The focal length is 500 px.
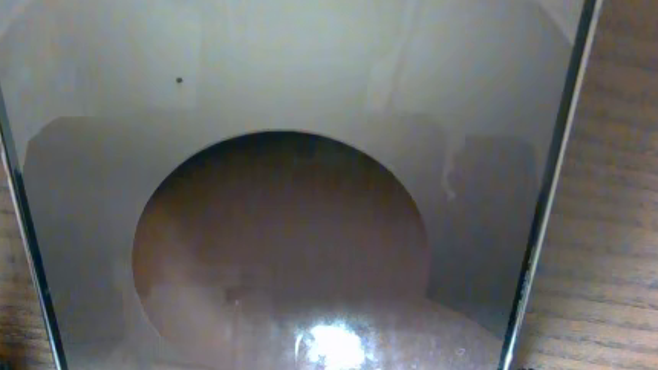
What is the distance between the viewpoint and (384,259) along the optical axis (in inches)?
3.33

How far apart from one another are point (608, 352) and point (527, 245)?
35mm

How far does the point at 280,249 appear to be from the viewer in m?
0.081

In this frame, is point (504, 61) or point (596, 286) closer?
point (504, 61)

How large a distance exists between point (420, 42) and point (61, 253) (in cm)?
6.5

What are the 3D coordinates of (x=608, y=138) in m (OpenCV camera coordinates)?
(0.044, -0.007, 0.085)

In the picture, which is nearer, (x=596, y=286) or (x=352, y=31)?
(x=352, y=31)

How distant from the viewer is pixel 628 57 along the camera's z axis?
0.081 meters

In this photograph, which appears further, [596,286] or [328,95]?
[596,286]

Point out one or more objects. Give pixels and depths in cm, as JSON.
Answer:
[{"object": "glossy phone", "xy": [285, 175], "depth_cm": 7.7}]

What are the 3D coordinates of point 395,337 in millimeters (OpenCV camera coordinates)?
(12, 28, 90)

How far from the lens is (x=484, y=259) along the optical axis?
0.287 feet

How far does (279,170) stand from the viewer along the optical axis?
77 mm

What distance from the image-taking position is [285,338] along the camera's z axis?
0.088 meters

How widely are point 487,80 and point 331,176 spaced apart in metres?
0.027

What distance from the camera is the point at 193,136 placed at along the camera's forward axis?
7.3 centimetres

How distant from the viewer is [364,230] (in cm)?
8.2
